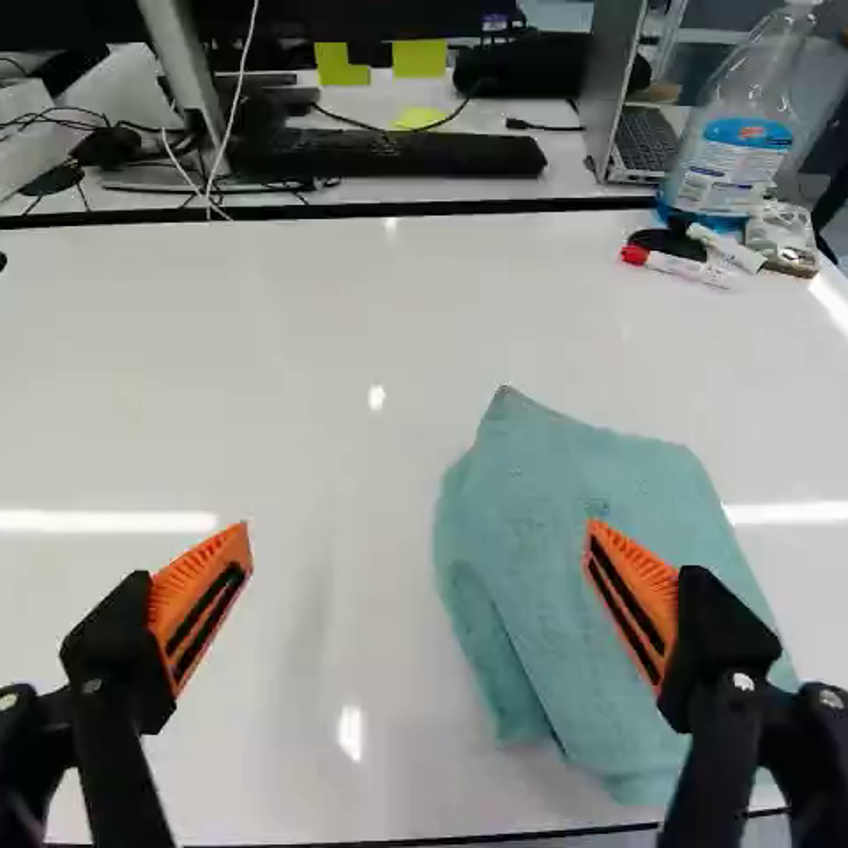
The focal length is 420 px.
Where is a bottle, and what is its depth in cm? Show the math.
Location: (739, 136)
Opposite edges: (700, 93), (795, 131)
Span in pixels = sqrt((795 - 700)**2 + (131 - 93)**2) = 102 px
Real span ~ 10.6 cm
Distance = focal length * real span / span in pixels = 420 * 10.6 / 102 = 43.6 cm
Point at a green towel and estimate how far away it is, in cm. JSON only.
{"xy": [543, 472], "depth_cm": 27.5}
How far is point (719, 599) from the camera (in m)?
0.114
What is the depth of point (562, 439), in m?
0.296
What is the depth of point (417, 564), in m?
0.274
